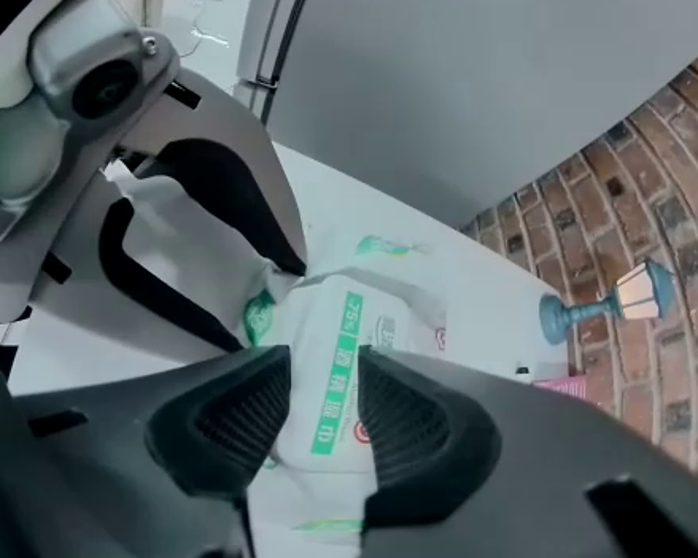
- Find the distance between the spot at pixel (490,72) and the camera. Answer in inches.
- 8.8 inches
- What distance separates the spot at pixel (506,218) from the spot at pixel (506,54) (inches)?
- 15.0 inches
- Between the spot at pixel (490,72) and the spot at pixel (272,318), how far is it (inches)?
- 14.9 inches
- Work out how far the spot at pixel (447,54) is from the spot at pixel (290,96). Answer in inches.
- 9.0 inches
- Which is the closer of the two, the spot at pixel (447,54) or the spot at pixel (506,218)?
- the spot at pixel (447,54)
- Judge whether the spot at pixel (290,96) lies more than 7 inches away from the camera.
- yes
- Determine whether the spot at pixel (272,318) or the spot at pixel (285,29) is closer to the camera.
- the spot at pixel (272,318)
